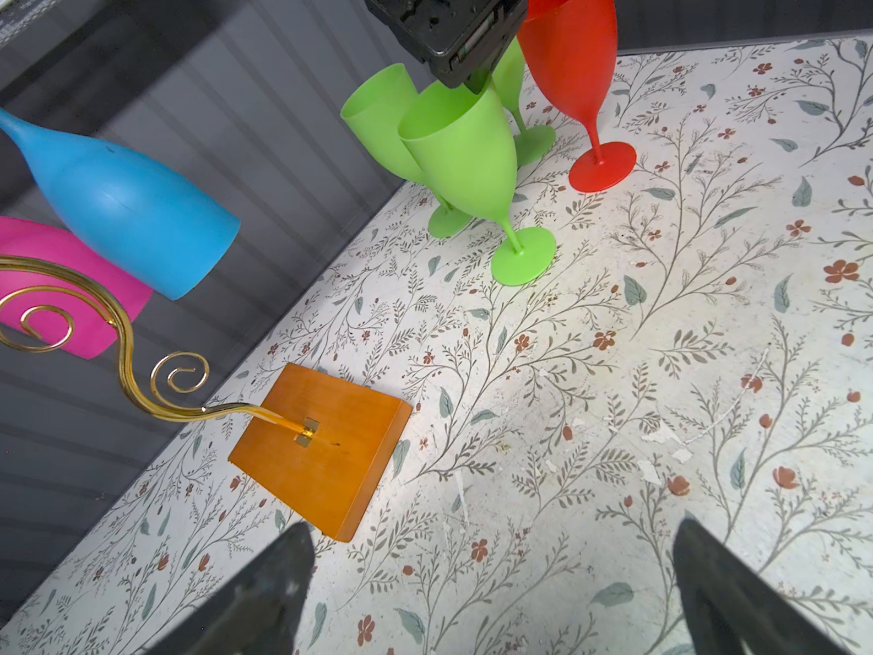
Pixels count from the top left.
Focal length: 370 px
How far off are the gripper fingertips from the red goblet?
13.3 inches

